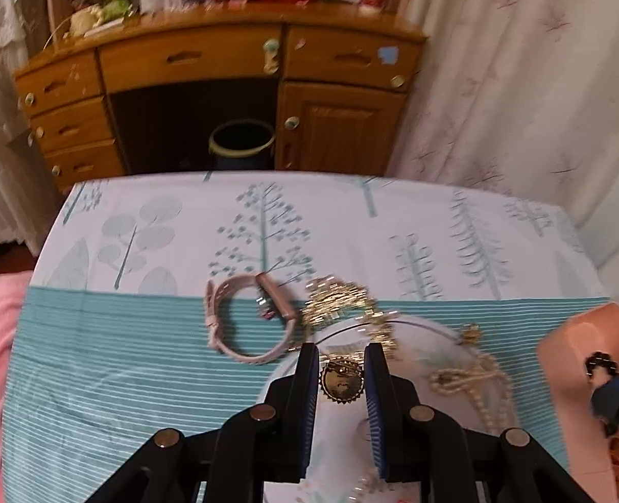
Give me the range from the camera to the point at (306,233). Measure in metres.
About 0.279 m.
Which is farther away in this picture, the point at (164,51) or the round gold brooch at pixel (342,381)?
The more distant is the point at (164,51).
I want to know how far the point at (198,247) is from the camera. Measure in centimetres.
26.1 cm or so.
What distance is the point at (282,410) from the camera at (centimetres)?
Roughly 8.3 cm.
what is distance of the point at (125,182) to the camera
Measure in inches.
Depth: 12.0 in.
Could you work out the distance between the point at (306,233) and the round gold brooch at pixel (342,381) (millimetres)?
Estimated: 168 mm.
